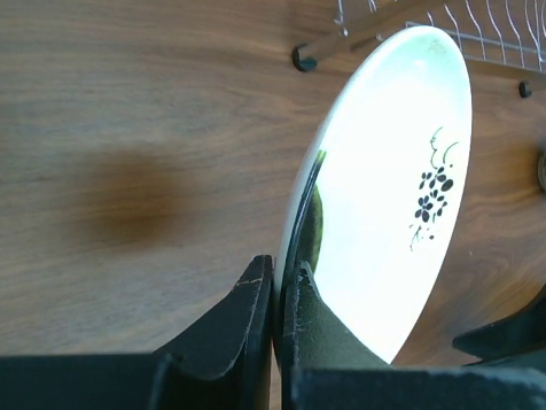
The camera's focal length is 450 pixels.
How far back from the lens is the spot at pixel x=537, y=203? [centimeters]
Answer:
60.4
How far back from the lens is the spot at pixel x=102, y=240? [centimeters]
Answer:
29.5
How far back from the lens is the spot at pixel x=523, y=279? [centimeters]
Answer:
58.2
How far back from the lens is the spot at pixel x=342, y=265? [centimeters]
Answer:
18.4
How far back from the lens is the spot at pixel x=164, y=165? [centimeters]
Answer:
31.6
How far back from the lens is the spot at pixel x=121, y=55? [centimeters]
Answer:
30.0
